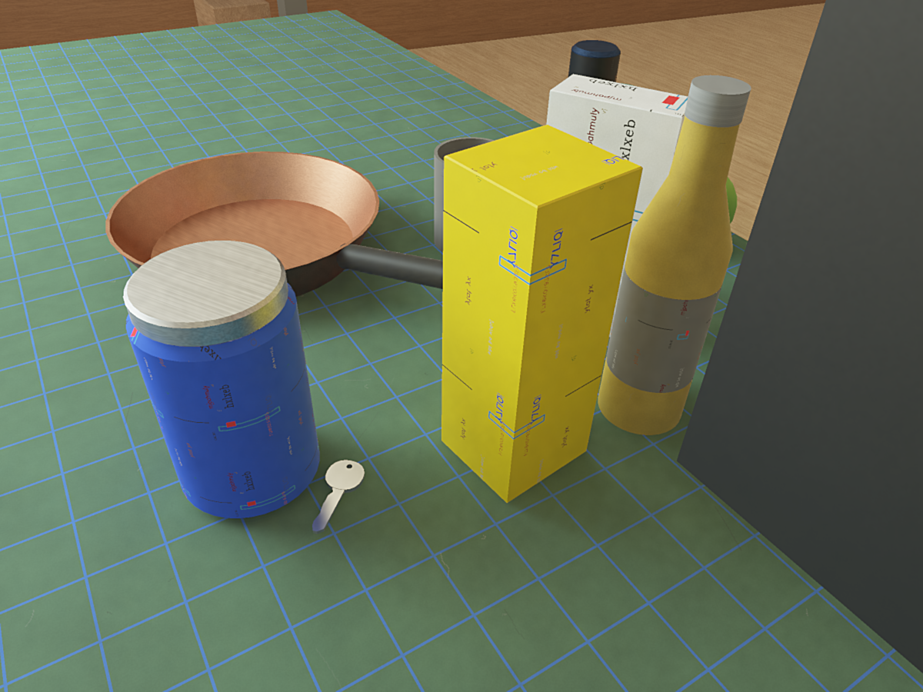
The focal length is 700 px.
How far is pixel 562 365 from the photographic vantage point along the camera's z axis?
39.1 centimetres

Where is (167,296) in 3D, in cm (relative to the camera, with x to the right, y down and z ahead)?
(-14.6, -2.5, 34.6)

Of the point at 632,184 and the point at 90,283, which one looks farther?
the point at 90,283

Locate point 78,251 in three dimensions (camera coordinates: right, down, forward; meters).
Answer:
(-0.359, -0.089, 0.653)

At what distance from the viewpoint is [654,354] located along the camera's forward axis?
44.1cm

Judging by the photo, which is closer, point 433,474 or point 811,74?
point 811,74

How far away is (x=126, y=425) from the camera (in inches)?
18.89

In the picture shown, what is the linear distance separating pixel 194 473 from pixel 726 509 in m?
0.322

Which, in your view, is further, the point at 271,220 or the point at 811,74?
the point at 271,220

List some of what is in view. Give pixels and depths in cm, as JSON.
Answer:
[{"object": "bottle", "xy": [674, 268], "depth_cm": 40.1}, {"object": "jar", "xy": [225, 374], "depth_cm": 34.7}]

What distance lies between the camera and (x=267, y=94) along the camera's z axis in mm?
989

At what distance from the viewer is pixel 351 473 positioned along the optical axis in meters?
0.447

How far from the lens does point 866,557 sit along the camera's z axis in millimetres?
228

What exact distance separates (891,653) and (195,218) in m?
0.661

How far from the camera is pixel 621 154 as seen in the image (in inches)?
18.87

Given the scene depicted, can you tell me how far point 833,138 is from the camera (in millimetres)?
192

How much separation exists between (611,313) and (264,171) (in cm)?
47.3

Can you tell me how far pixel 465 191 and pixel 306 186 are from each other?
427 millimetres
